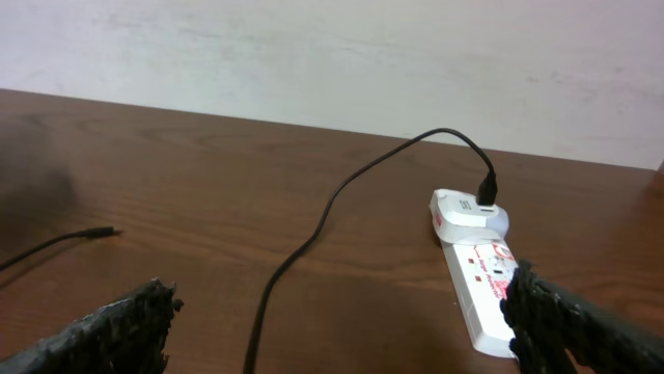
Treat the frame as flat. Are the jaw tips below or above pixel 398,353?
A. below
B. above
B
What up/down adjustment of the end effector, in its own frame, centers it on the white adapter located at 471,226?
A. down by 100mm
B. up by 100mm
A
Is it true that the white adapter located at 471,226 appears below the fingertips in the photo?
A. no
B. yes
A
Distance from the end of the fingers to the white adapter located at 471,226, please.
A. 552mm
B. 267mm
B
